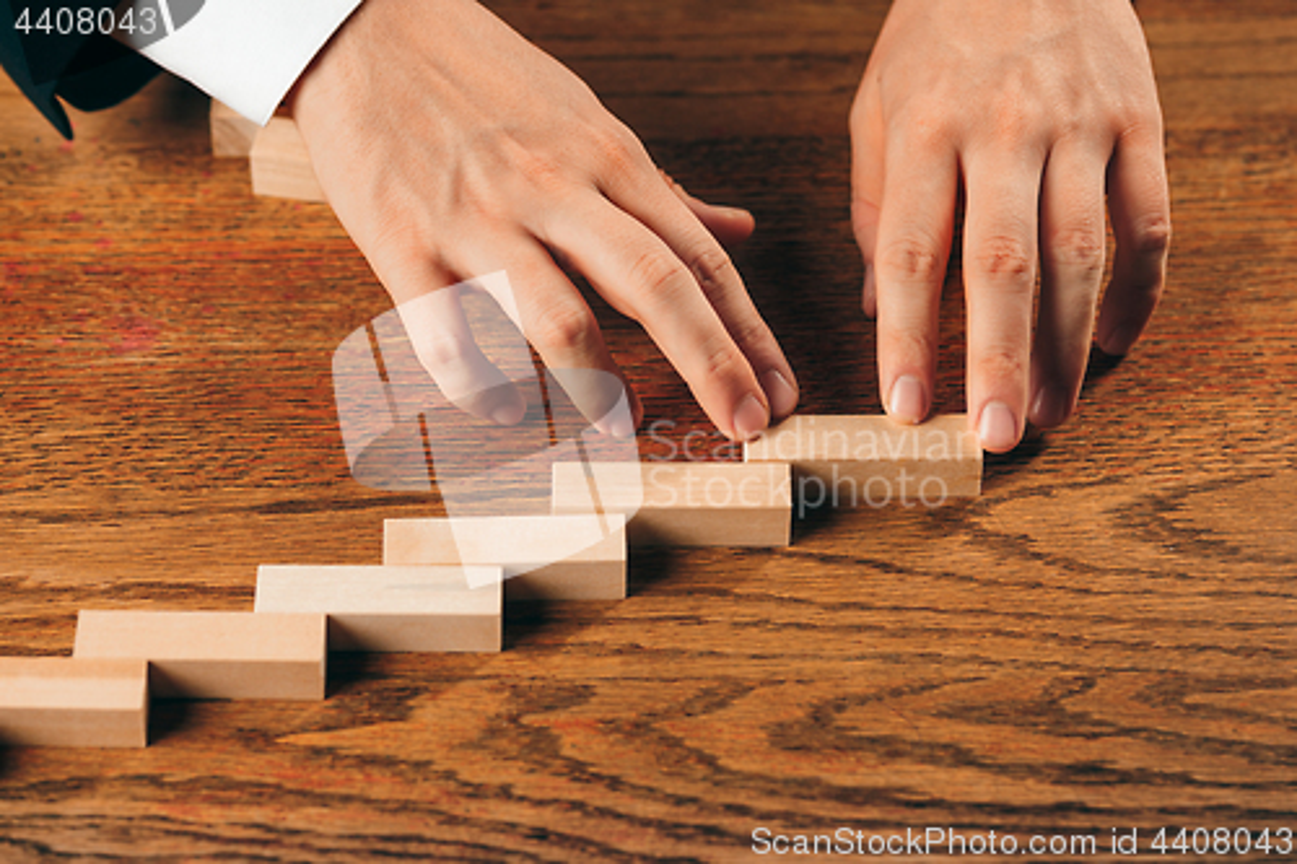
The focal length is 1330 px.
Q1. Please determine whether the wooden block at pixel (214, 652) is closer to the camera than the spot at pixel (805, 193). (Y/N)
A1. Y

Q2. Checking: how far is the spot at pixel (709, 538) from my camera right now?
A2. 43.2 centimeters

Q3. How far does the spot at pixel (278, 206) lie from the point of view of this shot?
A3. 53.2 centimeters

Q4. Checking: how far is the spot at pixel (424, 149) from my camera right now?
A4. 47.6 centimeters

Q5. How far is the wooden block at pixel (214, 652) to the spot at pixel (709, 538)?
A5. 15.6 centimeters

